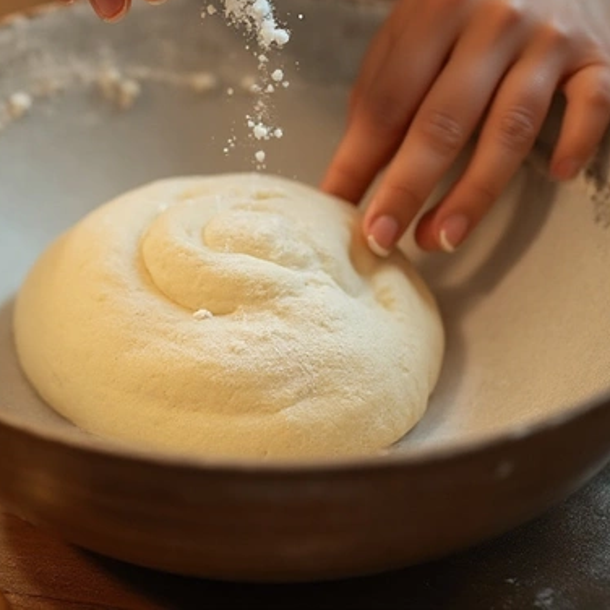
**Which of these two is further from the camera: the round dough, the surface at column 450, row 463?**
the round dough

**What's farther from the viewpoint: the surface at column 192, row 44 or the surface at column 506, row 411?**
the surface at column 192, row 44

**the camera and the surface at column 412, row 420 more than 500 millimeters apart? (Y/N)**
Y

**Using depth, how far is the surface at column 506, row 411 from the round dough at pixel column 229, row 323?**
roughly 120 millimeters

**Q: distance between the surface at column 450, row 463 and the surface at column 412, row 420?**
roughly 140 millimeters

